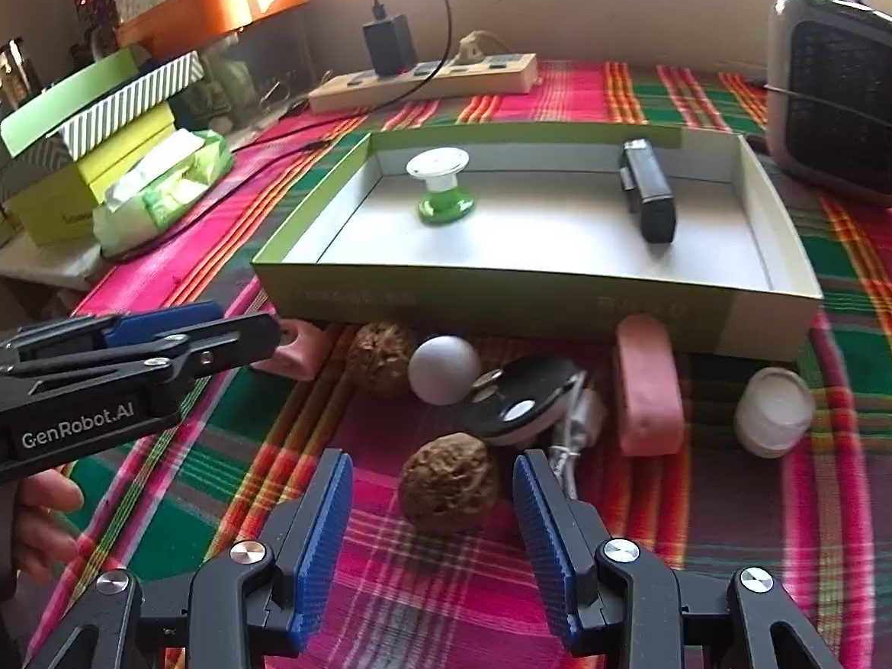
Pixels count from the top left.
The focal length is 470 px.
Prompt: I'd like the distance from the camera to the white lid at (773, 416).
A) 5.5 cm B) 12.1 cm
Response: B) 12.1 cm

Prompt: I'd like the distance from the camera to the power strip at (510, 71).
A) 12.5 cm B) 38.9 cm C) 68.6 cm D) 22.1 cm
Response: B) 38.9 cm

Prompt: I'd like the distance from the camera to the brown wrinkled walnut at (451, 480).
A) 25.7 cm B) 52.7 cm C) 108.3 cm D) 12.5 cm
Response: D) 12.5 cm

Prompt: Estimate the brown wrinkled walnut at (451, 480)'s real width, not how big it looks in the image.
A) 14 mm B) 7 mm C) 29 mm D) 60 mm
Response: C) 29 mm

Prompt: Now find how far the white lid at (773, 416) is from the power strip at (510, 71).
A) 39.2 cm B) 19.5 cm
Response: A) 39.2 cm

